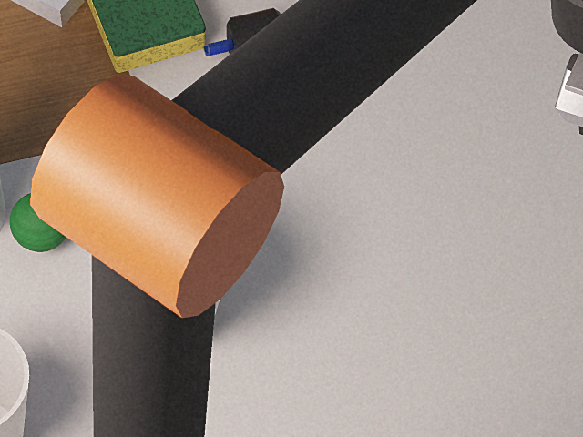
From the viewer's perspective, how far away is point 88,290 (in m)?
1.317

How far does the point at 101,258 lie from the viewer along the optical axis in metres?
0.729

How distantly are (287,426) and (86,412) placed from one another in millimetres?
128

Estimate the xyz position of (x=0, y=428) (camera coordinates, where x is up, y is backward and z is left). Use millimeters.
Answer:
(-123, -1179, 171)

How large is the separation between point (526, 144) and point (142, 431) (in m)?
0.615

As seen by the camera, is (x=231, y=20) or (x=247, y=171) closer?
(x=247, y=171)

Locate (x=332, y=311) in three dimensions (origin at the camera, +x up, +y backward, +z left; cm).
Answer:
(-6.1, -131.3, -2.6)

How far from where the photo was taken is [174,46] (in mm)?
1403

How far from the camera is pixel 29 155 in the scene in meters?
1.370

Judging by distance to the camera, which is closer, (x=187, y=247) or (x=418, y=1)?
(x=187, y=247)

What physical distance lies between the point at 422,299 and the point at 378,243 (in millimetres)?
50

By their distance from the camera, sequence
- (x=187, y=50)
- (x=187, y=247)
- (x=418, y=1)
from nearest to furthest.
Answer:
1. (x=187, y=247)
2. (x=418, y=1)
3. (x=187, y=50)

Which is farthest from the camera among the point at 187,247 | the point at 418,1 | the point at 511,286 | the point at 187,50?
the point at 187,50

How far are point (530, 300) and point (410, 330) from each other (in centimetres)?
8.3

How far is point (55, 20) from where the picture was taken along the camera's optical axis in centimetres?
142.4

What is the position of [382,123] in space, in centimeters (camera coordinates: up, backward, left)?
(6.6, -139.1, -6.3)

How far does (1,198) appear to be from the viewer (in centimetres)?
132.1

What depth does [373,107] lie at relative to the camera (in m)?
1.398

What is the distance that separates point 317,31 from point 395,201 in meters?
0.576

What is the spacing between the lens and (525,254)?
1.339m

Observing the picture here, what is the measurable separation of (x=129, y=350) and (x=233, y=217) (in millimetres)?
97

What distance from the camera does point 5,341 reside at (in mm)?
1207

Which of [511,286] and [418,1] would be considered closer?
[418,1]
